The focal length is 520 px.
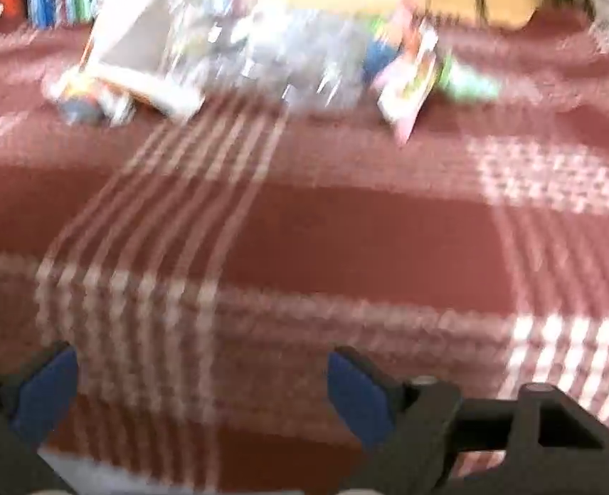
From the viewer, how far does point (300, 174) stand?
0.923 feet

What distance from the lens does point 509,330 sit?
0.19 meters

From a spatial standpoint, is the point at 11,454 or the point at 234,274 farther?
the point at 234,274

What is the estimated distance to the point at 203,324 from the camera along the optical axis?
8.17 inches

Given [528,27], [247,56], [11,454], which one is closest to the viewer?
[11,454]

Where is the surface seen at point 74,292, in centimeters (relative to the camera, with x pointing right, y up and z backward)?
(-9.9, -2.0, -21.4)

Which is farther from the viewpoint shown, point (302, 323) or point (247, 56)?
point (247, 56)

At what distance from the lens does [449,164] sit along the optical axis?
294 mm

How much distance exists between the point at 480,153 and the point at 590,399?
0.16 m

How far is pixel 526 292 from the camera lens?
0.21 m

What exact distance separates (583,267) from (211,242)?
0.554 ft

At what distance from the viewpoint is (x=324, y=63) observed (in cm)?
30.9

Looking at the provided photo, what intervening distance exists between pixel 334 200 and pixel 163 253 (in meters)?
0.09

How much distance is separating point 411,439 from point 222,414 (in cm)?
16.8

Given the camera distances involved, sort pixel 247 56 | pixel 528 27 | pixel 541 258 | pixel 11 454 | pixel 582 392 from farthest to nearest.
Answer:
pixel 528 27, pixel 247 56, pixel 541 258, pixel 582 392, pixel 11 454

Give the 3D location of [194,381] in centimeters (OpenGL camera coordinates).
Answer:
(-4.6, -5.8, -22.1)

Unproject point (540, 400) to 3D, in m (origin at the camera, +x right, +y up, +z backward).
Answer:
(0.043, -0.027, -0.085)

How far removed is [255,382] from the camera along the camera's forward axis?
21.6 centimetres

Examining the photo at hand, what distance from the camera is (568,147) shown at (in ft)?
1.04

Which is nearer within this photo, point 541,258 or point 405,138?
point 541,258

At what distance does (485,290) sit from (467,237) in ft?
0.12

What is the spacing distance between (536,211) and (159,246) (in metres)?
0.19

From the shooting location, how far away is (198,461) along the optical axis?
0.25 metres
